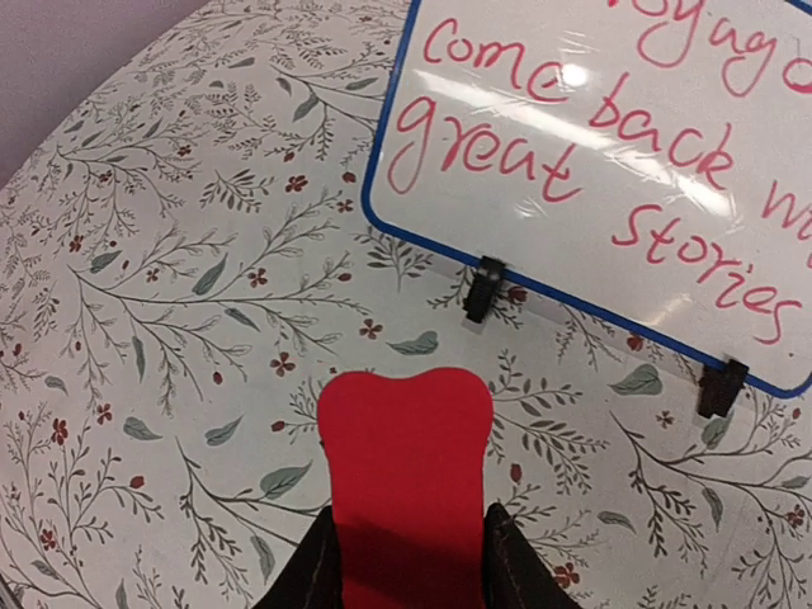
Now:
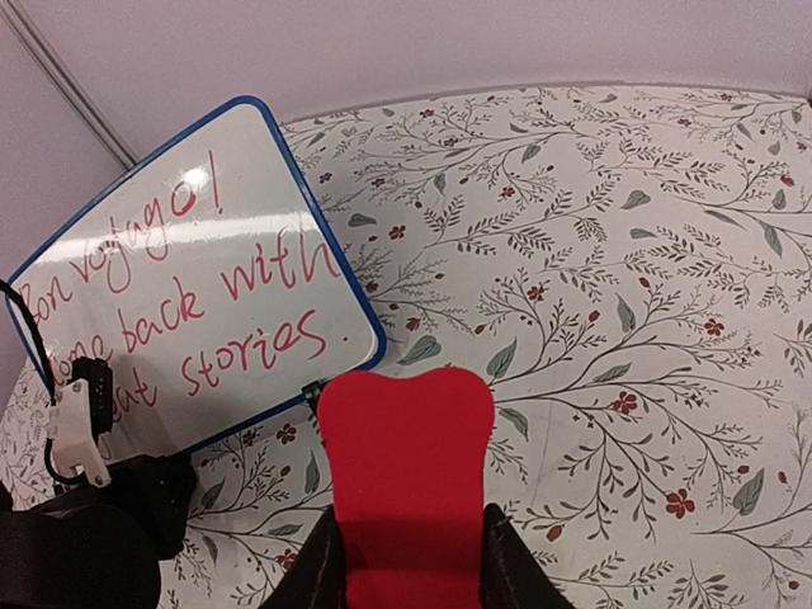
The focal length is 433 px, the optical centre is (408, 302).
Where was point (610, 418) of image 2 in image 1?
[782, 528]
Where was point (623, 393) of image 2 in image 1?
[797, 506]
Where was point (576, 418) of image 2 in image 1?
[760, 519]
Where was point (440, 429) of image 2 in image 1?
moved
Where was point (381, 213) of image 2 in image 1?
hidden
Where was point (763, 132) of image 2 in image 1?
out of view
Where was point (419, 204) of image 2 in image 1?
hidden
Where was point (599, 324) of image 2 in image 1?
[798, 424]
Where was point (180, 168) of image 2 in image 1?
out of view
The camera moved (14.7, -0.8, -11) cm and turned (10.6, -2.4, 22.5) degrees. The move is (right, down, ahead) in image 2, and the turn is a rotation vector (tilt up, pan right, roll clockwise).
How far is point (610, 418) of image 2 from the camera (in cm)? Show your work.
In image 1: (782, 528)
Lens distortion: too large to triangulate
Estimated depth ≈ 24.9 cm
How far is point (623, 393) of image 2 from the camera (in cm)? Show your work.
In image 1: (797, 506)
Lens distortion: too large to triangulate
Estimated depth ≈ 25.4 cm
